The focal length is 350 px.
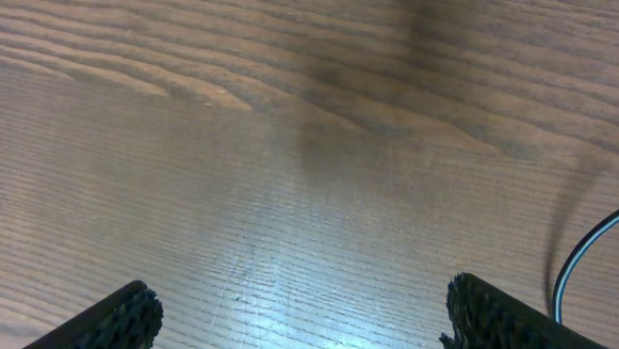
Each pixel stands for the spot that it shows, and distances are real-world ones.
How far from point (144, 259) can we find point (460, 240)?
0.692 ft

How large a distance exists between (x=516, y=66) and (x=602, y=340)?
172mm

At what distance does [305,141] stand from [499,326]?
0.553 feet

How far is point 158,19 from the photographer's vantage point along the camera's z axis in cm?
23.8

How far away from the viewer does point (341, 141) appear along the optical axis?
0.23 meters

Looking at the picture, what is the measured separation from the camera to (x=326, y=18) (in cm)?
22.7

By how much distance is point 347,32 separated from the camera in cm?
22.6

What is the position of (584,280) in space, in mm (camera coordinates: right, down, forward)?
(165, 64, 211)

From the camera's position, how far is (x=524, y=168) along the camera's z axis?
0.706 ft

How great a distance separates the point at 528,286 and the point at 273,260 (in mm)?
159

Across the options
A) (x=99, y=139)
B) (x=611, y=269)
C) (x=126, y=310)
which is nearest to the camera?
(x=126, y=310)

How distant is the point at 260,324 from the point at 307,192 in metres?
0.09

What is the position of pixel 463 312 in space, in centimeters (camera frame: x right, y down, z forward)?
(3.9, 3.5, 8.8)

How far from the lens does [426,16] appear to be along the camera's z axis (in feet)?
0.73

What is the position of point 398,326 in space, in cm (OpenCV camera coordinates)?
(5.7, 9.6, 22.0)

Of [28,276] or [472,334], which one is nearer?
[472,334]

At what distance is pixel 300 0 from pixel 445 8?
9.3cm

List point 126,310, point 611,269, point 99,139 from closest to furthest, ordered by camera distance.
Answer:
point 126,310 < point 611,269 < point 99,139

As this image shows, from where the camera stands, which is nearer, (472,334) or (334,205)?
(472,334)

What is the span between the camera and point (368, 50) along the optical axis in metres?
0.23

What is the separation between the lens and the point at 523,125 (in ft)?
0.71

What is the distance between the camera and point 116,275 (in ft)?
0.78

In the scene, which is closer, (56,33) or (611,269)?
(611,269)
